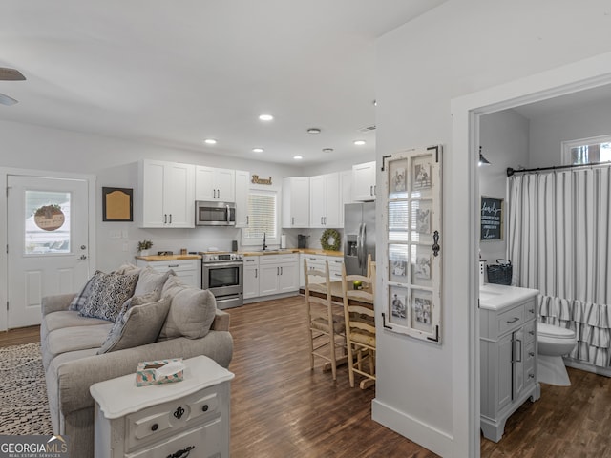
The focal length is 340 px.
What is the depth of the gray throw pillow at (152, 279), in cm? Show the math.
Edge pixels: (139, 274), (175, 274)
True size ≈ 32.2 cm
Size in pixels = 175 − 139 = 36 px
Distance from the camera = focal length × true size / size in pixels = 340 × 32.2 / 36 = 304.1 cm
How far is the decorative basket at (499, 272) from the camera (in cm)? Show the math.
Edge pixels: (499, 259), (499, 284)
True size ≈ 26.4 cm
Size in pixels = 284 − 259 = 25 px
Distance from the camera = focal length × true size / size in pixels = 340 × 26.4 / 25 = 359.0 cm
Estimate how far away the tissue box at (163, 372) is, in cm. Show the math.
Edge pixels: (136, 374), (184, 369)
True size ≈ 23.8 cm
Size in pixels = √((184 − 136)² + (374 − 369)²) = 48 px
Distance from the camera = focal length × true size / size in pixels = 340 × 23.8 / 48 = 168.6 cm
